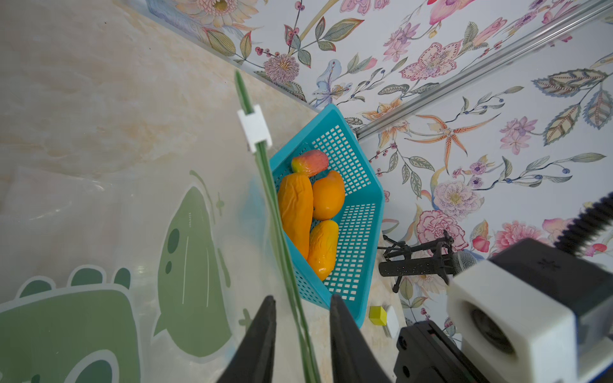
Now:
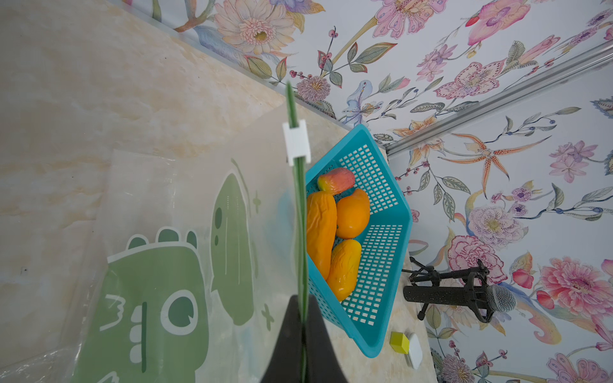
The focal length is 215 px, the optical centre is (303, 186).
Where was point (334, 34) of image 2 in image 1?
[301, 7]
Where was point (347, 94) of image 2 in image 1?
[317, 75]
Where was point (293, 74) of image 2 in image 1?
[259, 51]
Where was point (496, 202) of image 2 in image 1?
[457, 177]
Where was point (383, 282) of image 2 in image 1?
[361, 259]
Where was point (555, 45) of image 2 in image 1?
[502, 27]
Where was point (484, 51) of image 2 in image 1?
[443, 31]
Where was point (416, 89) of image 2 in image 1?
[383, 70]
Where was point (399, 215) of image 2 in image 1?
[372, 195]
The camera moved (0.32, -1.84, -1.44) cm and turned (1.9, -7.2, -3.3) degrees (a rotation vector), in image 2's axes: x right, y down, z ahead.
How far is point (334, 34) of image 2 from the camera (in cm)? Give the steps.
In image 1: (301, 7)
Lens distortion: small, but non-square pixels can throw off triangulation
Estimated depth ≈ 41.6 cm
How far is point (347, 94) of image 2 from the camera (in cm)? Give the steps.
In image 1: (317, 75)
Lens distortion: small, but non-square pixels can throw off triangulation
Estimated depth ≈ 57.7 cm
